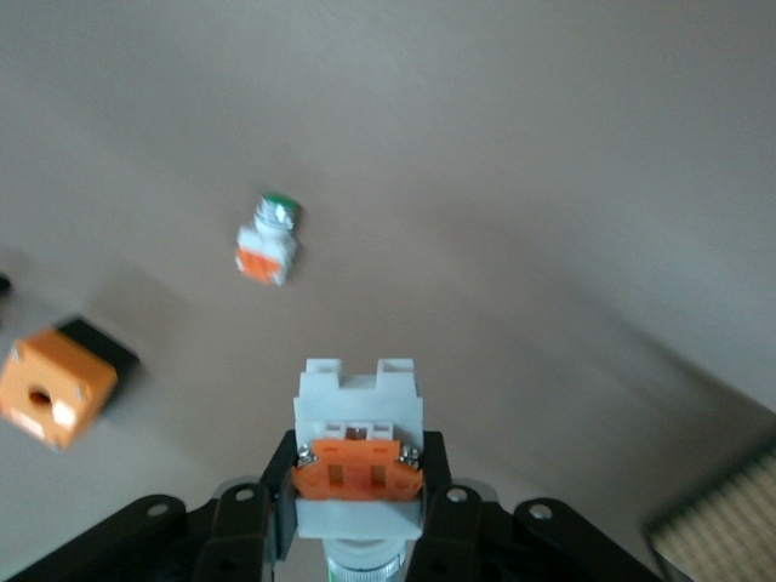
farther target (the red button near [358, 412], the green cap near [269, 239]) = The green cap.
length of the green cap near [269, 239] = 7 cm.
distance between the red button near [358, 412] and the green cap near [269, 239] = 25 cm.
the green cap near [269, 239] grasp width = 5 cm.
